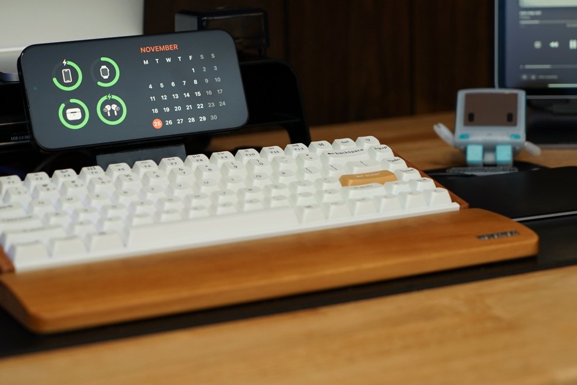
Comparing the small robot figure with the wooden keyboard case, the nearer to the camera is the wooden keyboard case.
Between the spot at pixel 207,250 and the spot at pixel 448,86, the one lying at greater depth is the spot at pixel 448,86.
The photo places the black monitor stand at a depth of 44.0 inches.
